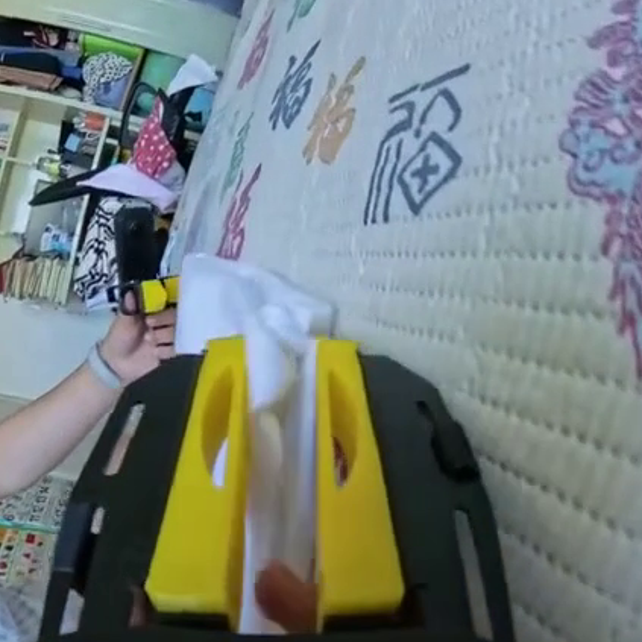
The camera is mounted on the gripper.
Which object lies further away from the lens, point column 600, row 263 or point column 2, row 184?
=> Point column 2, row 184.
i need the depth for point column 535, row 471
=> 86 mm.
what is distance of point column 550, row 472 to the camera
=> 82 mm.
